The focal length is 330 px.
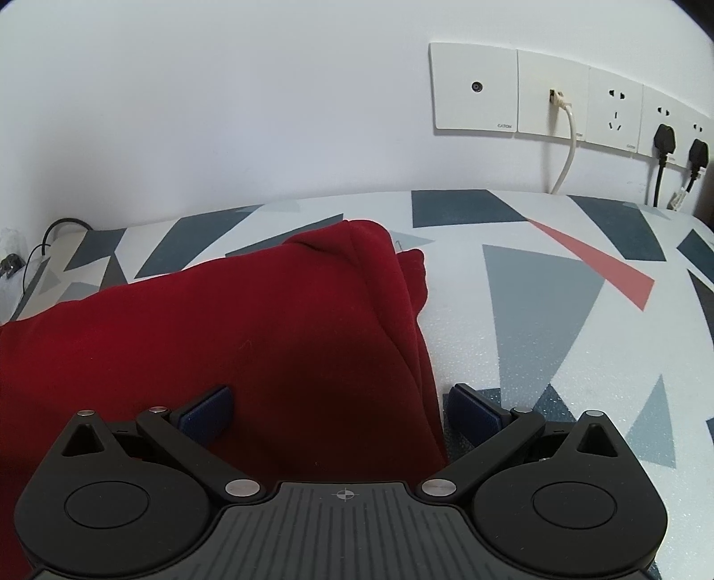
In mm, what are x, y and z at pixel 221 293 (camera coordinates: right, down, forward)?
(-65, -11, 182)

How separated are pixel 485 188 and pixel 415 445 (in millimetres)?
313

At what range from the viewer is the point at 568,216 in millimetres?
272

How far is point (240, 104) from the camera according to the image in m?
0.293

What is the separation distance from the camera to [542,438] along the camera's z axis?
77 mm

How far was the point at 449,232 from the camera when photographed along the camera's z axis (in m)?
0.270

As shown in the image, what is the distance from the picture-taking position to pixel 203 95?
0.933ft

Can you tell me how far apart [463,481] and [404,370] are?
2.95 inches

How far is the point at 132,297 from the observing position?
17.5cm

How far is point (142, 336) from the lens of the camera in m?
0.162

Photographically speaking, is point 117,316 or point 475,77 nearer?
point 117,316

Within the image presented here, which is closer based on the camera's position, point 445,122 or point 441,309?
point 441,309

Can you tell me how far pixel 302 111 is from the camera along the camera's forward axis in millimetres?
297

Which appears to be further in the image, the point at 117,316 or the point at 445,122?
the point at 445,122

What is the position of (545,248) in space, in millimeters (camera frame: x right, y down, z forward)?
(172, -54, 240)

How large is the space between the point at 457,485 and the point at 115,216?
505mm

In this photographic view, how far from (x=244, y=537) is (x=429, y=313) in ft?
0.601

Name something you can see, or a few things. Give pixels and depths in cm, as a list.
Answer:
- garment (223, 321): 16.7 cm
